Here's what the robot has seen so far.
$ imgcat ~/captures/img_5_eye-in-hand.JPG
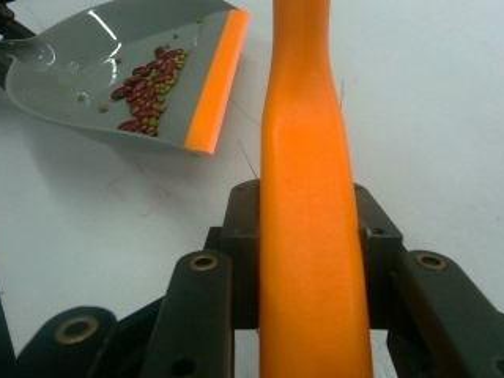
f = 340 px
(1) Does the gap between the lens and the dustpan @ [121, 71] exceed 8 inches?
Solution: Yes
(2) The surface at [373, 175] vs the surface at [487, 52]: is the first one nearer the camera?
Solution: Yes
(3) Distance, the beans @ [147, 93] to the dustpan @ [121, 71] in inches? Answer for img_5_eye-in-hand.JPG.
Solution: Approximately 1.9 inches
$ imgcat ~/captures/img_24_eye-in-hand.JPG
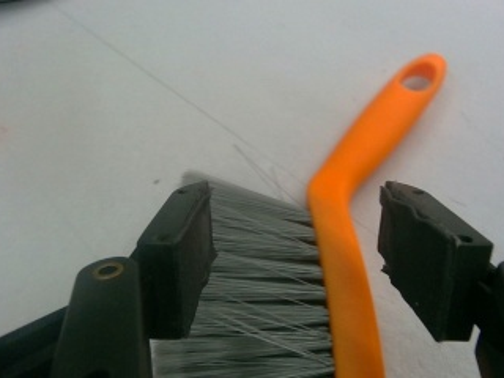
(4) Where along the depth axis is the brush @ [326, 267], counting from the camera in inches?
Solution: Approximately 5.2 inches
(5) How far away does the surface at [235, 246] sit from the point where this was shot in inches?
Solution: Approximately 5.9 inches
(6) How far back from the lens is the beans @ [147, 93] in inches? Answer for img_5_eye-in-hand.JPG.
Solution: Approximately 10.1 inches
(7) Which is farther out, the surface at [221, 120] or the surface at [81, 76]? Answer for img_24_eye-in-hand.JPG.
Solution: The surface at [81, 76]
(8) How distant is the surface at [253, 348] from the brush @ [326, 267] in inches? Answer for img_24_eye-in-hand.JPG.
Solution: Approximately 1.6 inches
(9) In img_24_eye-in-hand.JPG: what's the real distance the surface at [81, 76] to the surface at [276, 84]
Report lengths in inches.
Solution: Approximately 5.1 inches
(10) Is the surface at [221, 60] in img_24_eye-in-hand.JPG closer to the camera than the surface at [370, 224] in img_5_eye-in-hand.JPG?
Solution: No
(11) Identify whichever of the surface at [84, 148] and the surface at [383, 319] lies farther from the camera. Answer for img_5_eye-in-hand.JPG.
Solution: The surface at [84, 148]
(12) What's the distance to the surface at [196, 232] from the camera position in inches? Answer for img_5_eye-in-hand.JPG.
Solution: Approximately 8.5 inches
